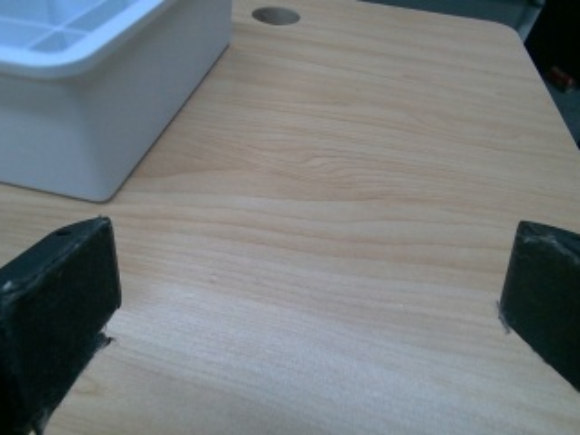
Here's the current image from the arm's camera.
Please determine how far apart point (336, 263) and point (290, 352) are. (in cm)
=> It's about 5.1 cm.
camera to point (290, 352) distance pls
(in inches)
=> I'd estimate 6.2 in.
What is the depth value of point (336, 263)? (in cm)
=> Looks like 19.0 cm.
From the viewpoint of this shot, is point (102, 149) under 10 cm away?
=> nope
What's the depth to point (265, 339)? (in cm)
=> Estimated at 15.9 cm.
